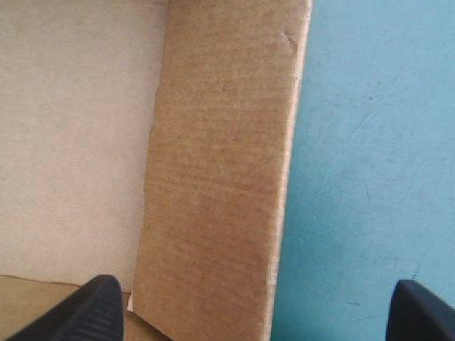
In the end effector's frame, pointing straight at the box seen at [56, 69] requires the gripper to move up.
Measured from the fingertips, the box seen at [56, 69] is 8.5in away.
